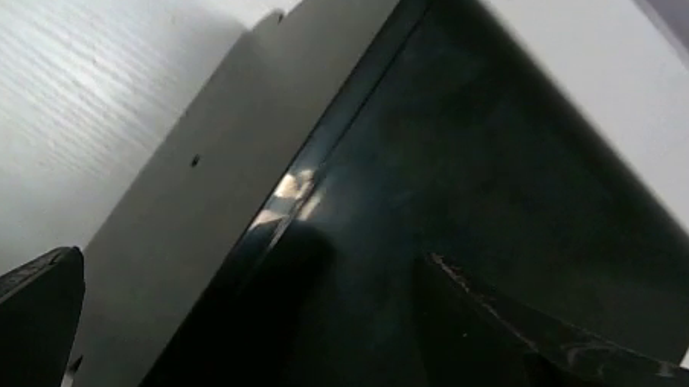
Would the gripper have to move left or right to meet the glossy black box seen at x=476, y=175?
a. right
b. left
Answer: a.
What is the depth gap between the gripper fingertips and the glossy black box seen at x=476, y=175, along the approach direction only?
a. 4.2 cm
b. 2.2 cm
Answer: a.
